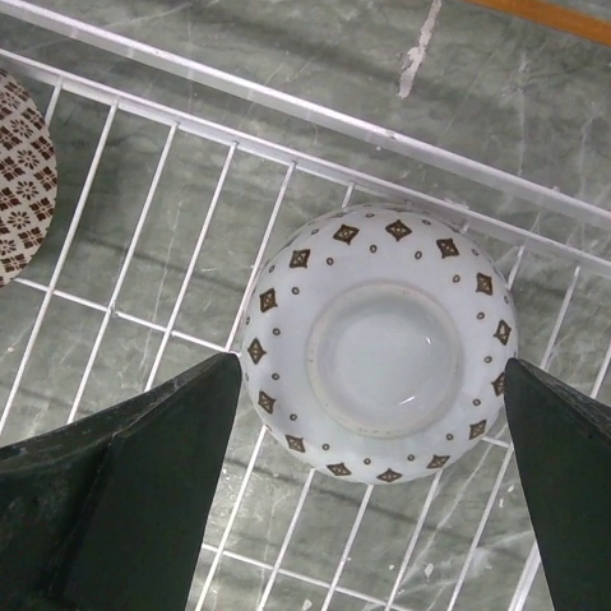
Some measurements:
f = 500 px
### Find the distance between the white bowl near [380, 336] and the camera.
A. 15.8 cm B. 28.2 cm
A

